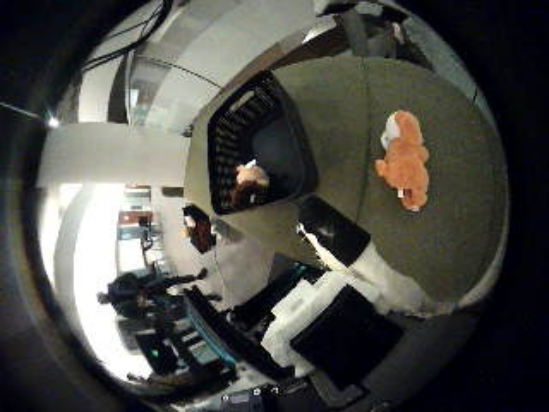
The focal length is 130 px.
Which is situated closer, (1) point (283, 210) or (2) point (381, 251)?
(2) point (381, 251)

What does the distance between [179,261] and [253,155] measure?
145.16 inches

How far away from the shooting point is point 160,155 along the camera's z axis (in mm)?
900

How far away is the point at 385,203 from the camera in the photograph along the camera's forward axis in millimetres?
244

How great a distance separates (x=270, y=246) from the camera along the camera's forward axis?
44.1cm

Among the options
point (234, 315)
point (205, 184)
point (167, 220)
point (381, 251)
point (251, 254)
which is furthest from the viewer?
point (167, 220)

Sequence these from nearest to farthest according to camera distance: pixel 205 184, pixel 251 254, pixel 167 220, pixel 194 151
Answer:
pixel 205 184 → pixel 194 151 → pixel 251 254 → pixel 167 220

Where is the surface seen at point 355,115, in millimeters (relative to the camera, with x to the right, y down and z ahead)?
(223, -236, 265)

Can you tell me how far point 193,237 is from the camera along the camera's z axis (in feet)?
4.11

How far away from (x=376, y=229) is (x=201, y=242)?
4.212 ft

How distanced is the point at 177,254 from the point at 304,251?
3688 millimetres

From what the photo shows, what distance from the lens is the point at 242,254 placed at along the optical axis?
1211 millimetres

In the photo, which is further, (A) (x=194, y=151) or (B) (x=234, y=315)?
(A) (x=194, y=151)

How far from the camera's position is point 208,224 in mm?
1114

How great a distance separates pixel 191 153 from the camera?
84.5 centimetres

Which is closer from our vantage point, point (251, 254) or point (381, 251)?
point (381, 251)

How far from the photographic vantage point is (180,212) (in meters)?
2.32

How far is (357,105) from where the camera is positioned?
0.26 m

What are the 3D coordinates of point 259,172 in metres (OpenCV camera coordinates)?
(-0.039, -0.091, 0.373)

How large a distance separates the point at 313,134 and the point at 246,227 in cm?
40.8

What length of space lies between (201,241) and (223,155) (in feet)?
3.17

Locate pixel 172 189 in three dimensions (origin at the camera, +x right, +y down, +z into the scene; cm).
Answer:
(-171.6, -23.4, 183.4)

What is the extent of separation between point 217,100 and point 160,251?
6230 mm
